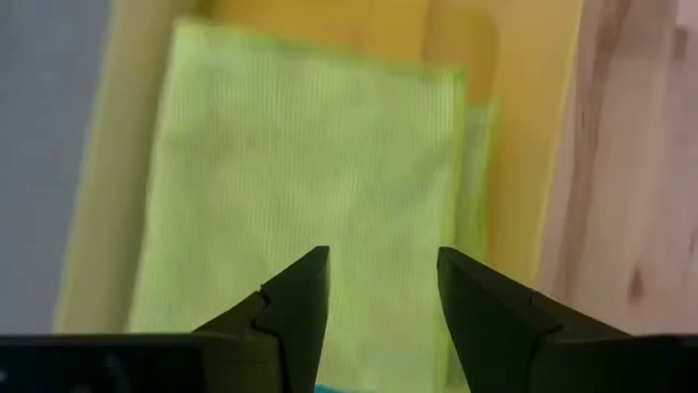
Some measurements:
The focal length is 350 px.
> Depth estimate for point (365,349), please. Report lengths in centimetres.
approx. 15 cm
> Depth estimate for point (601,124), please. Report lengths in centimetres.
approx. 21 cm
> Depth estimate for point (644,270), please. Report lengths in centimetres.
approx. 20 cm
